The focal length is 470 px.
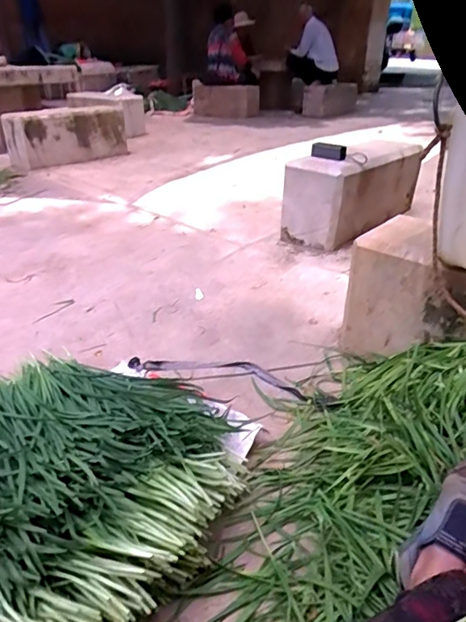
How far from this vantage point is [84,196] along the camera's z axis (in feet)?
7.396

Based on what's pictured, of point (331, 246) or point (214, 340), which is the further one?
point (331, 246)

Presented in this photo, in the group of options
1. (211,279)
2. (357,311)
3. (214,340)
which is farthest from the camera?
(211,279)

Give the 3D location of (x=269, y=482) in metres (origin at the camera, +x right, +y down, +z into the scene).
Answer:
(0.065, 0.303, 0.834)

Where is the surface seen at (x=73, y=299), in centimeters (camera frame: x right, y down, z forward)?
(-47.4, -3.5, 139.8)

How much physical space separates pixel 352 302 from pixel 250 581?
636mm

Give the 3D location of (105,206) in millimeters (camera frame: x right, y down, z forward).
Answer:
(-552, -451, 2041)

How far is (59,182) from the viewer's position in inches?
93.61

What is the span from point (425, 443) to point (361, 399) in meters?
0.211

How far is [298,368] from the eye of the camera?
44.36 inches

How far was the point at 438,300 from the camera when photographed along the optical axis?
3.124ft

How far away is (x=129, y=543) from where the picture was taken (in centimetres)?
63.3

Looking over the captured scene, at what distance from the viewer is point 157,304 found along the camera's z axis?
1398 mm

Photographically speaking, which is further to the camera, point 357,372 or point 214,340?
point 214,340

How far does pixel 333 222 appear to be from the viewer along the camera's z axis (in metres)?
1.599

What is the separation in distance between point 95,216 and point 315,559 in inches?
64.76

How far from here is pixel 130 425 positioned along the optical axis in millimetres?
762

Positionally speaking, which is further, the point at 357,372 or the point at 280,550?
the point at 357,372

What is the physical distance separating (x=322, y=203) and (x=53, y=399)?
1.110 m

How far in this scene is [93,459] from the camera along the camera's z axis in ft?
2.312

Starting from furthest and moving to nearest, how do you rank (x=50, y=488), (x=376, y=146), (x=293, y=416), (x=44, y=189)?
(x=44, y=189)
(x=376, y=146)
(x=293, y=416)
(x=50, y=488)

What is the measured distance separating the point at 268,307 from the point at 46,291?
0.685 meters

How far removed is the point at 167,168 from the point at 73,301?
1.398 m
